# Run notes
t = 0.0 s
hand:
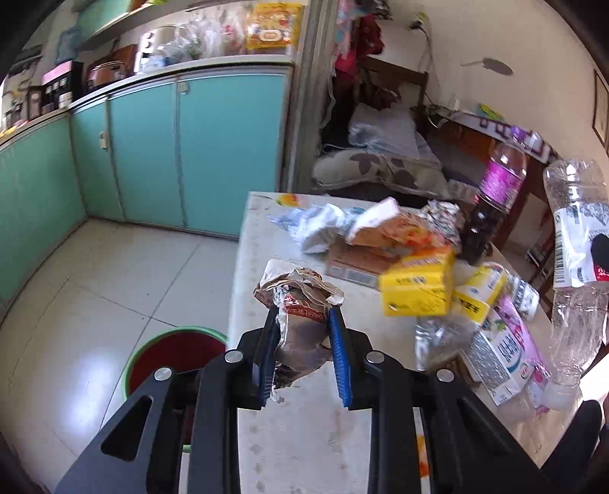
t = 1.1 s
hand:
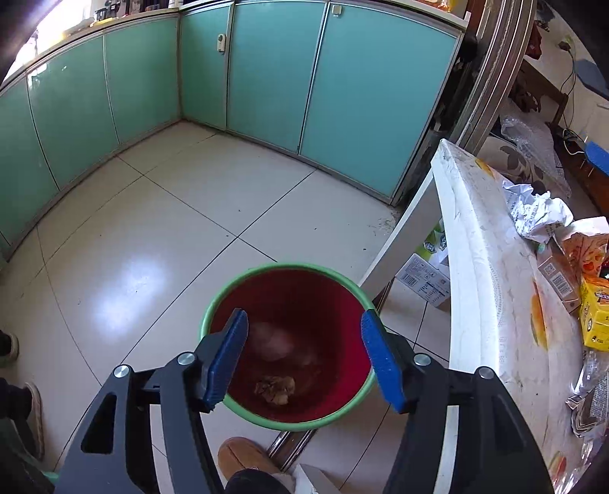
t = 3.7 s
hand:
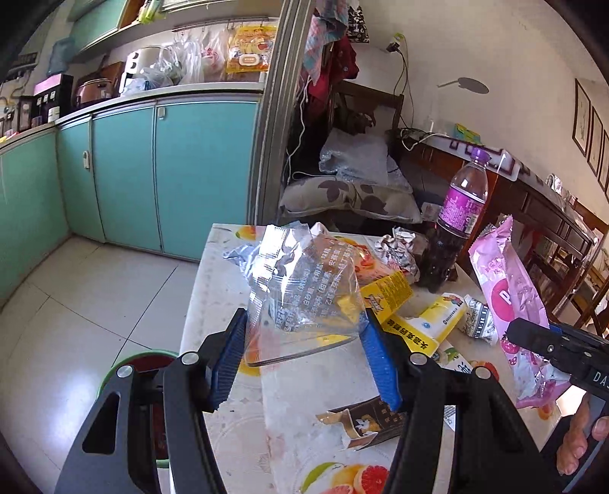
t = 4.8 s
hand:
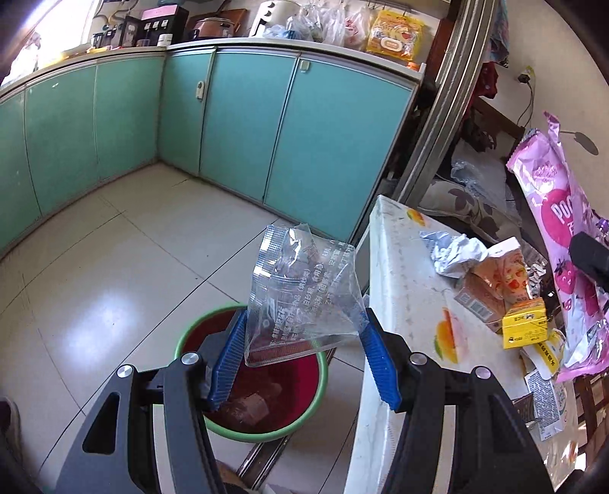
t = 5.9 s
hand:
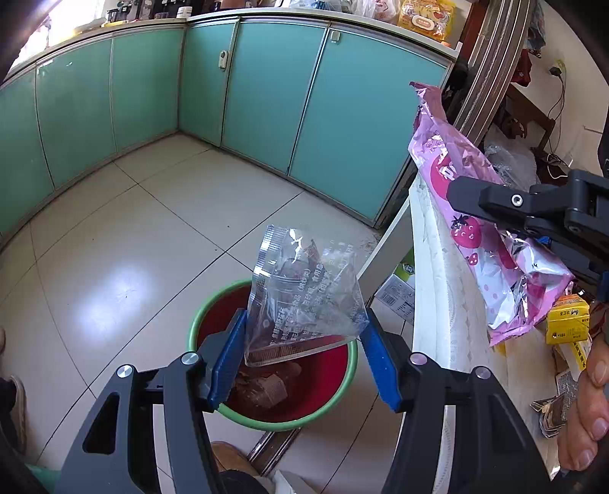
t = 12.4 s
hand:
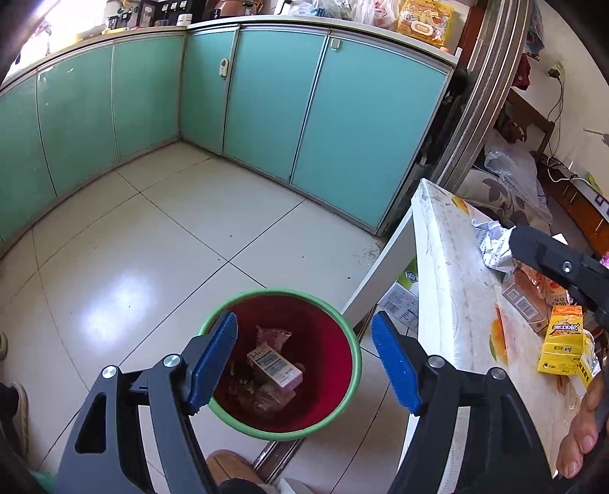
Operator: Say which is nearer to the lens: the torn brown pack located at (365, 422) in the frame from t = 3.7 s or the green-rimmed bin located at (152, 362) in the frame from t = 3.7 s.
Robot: torn brown pack
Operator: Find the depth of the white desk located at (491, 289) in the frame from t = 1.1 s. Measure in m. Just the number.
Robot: 0.119
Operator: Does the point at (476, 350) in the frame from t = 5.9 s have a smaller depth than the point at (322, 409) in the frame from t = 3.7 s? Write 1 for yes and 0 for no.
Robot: 1
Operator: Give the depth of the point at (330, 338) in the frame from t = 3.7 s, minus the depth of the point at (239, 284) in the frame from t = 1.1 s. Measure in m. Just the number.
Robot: -0.223
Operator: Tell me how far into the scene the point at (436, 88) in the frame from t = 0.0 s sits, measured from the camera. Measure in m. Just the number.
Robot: 0.863
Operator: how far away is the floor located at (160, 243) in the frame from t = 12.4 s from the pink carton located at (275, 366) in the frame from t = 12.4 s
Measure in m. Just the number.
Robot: 0.557
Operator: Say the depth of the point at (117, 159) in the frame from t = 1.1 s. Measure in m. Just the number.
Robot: 0.821
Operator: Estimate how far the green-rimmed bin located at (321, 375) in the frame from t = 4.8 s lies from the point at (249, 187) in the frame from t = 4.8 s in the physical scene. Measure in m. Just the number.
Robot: 0.888
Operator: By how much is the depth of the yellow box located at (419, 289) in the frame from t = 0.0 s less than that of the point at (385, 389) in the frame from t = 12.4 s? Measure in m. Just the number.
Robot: 0.358
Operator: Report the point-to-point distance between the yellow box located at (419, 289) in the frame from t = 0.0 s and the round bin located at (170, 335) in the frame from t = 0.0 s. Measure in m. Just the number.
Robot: 0.436
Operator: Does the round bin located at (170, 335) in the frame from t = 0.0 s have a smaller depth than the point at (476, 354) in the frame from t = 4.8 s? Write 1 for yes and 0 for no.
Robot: 0
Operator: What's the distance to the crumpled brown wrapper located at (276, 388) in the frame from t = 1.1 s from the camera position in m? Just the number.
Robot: 0.367
